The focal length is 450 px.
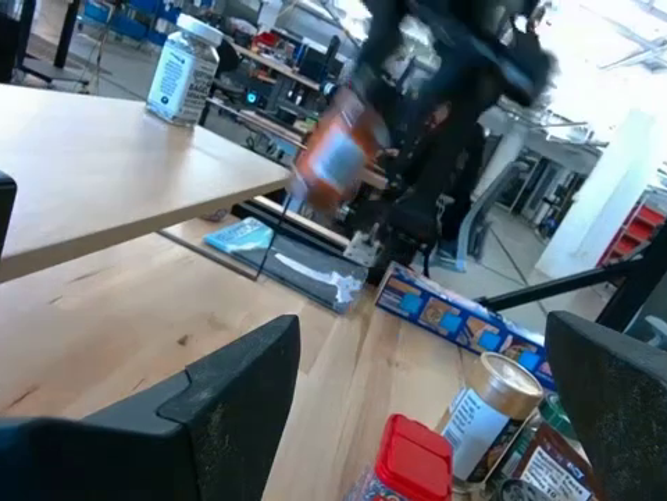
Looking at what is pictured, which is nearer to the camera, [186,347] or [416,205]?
[186,347]

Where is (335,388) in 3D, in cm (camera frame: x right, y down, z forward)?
(0.3, 13.6, 44.3)

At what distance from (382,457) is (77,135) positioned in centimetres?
30.5

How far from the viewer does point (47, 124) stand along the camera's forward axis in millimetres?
338

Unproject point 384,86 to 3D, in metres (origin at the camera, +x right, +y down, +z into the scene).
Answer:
(0.039, -0.123, 0.337)

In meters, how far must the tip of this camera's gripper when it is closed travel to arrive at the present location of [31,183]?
0.228

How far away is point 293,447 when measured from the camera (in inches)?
13.81

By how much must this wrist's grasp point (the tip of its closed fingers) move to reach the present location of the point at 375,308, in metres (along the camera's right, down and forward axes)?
(0.044, 0.066, 0.561)

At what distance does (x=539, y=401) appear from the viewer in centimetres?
35.4

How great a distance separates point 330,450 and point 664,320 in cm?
218.1

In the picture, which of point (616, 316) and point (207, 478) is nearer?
point (207, 478)

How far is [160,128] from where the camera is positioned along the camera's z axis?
0.468 meters

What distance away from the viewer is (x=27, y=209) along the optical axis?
0.716ft

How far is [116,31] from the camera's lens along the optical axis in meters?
4.479

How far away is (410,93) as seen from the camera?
33.3 cm

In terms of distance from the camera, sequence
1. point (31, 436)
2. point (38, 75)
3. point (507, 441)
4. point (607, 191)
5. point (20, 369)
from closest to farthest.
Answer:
point (31, 436), point (20, 369), point (507, 441), point (38, 75), point (607, 191)

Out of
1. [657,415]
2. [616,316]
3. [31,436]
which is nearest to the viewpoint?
[31,436]

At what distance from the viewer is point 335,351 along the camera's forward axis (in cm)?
50.8

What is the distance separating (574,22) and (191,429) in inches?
194.23

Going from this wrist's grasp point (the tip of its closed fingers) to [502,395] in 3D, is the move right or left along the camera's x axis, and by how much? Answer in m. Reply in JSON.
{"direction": "right", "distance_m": 0.113}

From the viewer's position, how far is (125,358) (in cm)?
36.9

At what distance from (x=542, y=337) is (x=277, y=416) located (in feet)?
2.284

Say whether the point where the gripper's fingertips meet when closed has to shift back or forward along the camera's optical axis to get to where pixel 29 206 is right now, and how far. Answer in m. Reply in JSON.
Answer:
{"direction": "forward", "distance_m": 0.114}

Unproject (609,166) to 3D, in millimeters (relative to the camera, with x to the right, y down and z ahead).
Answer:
(2572, -786, 3957)

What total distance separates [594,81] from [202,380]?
16.129 ft

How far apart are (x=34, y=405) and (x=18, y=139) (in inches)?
6.49

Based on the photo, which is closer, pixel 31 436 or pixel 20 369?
pixel 31 436
